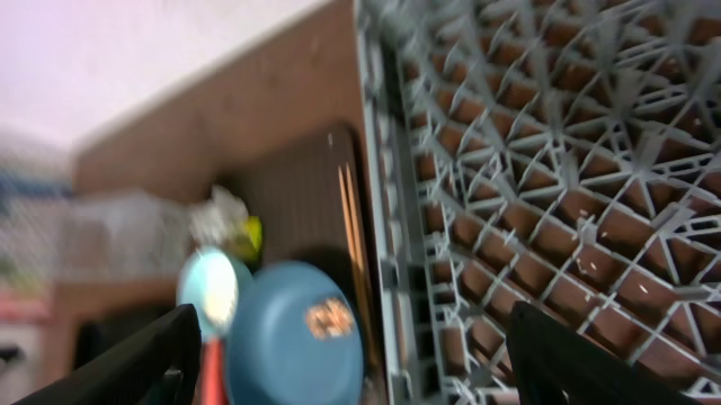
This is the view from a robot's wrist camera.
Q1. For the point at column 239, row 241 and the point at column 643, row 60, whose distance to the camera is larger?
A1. the point at column 239, row 241

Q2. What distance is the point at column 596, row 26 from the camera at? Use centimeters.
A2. approximately 35.3 cm

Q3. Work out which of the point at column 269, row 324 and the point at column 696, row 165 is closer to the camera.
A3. the point at column 696, row 165

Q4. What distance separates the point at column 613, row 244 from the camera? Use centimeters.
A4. approximately 31.6 cm

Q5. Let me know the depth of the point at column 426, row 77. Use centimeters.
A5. approximately 44.4 cm

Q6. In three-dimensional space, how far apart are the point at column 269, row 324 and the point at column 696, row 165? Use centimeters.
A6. approximately 47.4 cm

